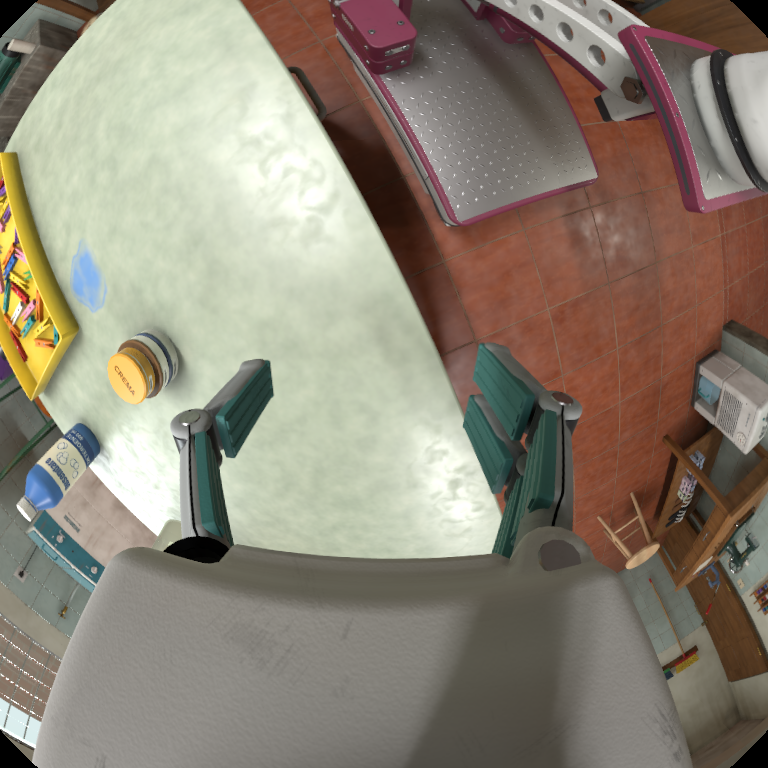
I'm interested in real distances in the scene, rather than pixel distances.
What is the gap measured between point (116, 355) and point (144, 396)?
0.181ft

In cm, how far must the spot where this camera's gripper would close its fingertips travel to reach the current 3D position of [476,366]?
4.8

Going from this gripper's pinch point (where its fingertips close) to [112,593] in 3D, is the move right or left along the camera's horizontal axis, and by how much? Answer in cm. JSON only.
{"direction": "left", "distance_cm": 3.0}

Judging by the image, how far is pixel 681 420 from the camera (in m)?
1.383

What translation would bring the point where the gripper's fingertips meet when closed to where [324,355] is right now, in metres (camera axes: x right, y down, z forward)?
(-0.056, -0.033, 0.186)

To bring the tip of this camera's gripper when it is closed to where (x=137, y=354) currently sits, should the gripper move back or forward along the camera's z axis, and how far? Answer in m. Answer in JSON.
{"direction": "forward", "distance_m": 0.126}

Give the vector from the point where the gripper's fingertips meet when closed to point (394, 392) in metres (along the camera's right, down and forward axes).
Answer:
(0.017, 0.005, 0.208)

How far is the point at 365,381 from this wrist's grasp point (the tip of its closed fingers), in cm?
20.2

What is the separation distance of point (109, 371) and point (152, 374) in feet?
0.190

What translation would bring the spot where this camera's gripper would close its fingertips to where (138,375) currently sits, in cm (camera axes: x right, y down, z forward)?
(-24.8, -1.3, 12.2)

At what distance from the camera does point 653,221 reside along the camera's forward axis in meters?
0.868

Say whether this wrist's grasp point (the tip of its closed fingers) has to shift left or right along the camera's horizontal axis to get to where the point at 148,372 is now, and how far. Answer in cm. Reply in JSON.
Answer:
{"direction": "left", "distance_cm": 24.4}

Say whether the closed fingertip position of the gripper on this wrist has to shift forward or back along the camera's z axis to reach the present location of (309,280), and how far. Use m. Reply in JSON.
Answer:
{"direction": "forward", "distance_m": 0.149}

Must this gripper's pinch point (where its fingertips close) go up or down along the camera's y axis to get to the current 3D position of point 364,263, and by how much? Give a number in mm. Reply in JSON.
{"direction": "up", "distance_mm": 115}

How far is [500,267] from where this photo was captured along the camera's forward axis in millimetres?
1018

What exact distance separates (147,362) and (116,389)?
0.058 meters

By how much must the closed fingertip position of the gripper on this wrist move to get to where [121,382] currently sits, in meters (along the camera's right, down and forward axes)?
(-0.282, -0.006, 0.126)

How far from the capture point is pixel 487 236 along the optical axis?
967 millimetres

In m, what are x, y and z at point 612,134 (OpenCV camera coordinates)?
(0.914, -0.998, 0.714)

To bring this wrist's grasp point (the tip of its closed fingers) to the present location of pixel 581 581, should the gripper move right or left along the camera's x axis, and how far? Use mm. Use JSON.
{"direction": "right", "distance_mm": 33}
